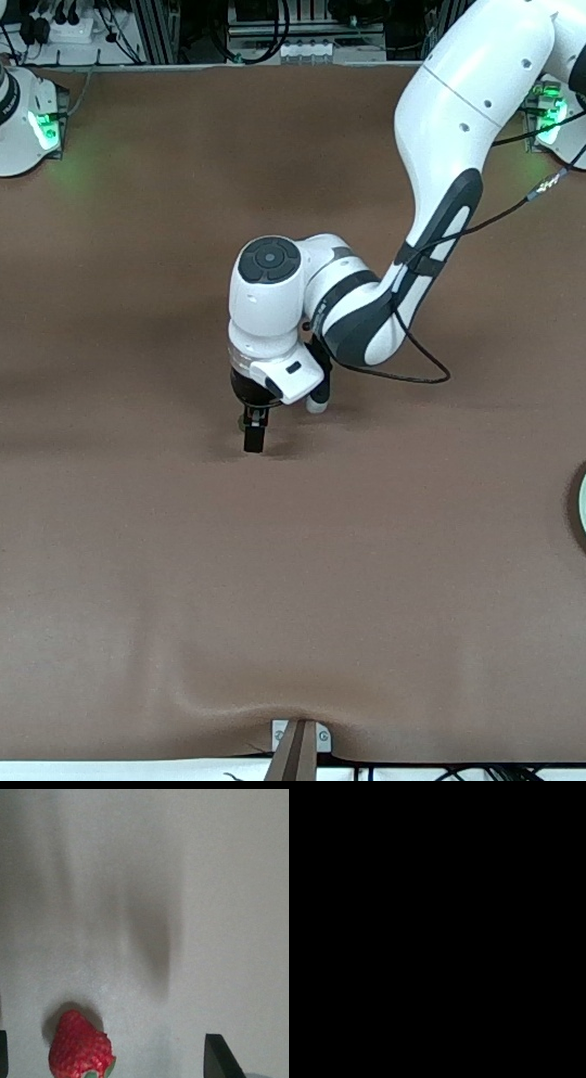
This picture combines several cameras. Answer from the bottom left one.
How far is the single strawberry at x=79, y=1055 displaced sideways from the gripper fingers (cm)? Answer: left by 1.1 centimeters
